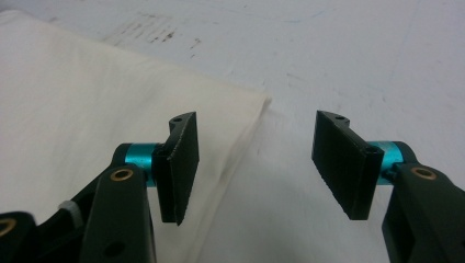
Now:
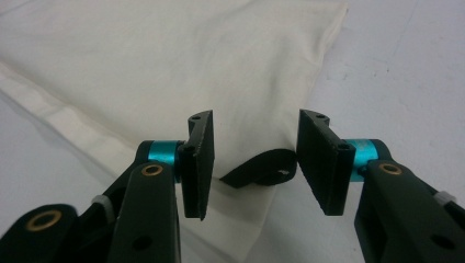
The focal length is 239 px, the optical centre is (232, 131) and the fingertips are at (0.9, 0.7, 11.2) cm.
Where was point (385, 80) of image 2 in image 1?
[381, 111]
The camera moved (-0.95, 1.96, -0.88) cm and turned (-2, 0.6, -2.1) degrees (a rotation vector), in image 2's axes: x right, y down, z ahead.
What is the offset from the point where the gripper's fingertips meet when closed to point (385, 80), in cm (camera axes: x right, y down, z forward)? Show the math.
Match in image 1: (381, 111)
Lens distortion: small
With the camera's turn undone = (381, 111) rotated by (2, -0.6, 2.1) degrees = (379, 108)
Shift in y = 108 − 80 = 28 px
Pixels from centre = 108 − 131 = -23 px
Depth = (focal length × move down − pixels from centre × move ahead) / shift = (239 × 1.96 − (-23) × (-0.88)) / 28 = (468.44 − 20.24) / 28 = 448.2 / 28 = 16.0 cm
Right of the camera ≈ 10.4 cm
Down from the camera ≈ -3.4 cm
Offset = (right, down, depth) − fingertips = (10.4, -3.4, 16.0) − (0.9, 0.7, 11.2) = (9.5, -4.1, 4.8) cm
Between the fingers? no
